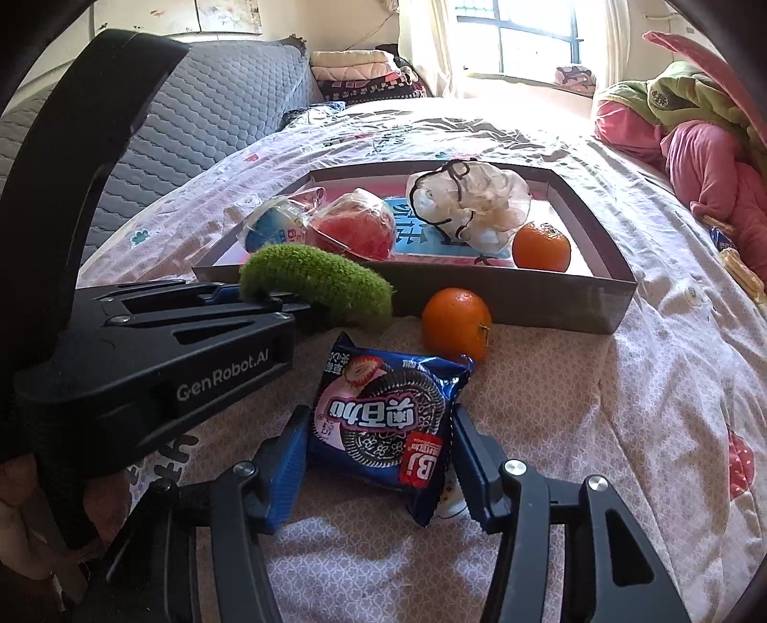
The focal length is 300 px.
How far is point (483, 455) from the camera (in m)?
0.080
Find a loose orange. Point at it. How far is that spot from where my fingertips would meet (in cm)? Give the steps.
Where the fingertips would meet: at (383, 417), depth ≈ 12.9 cm
Loose orange: at (456, 321), depth ≈ 12.8 cm
Forward = object depth − fingertip depth = 12.8 − 12.9 = -0.1 cm
Right of the fingertips ≈ 3.3 cm
Down from the fingertips ≈ -4.3 cm
Straight-line distance = √(forward² + right² + down²) = √((-0.1)² + 3.3² + (-4.3)²) = 5.4 cm
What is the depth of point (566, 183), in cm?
22.2
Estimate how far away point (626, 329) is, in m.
0.138
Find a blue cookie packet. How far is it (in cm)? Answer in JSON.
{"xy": [383, 417], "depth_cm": 10.6}
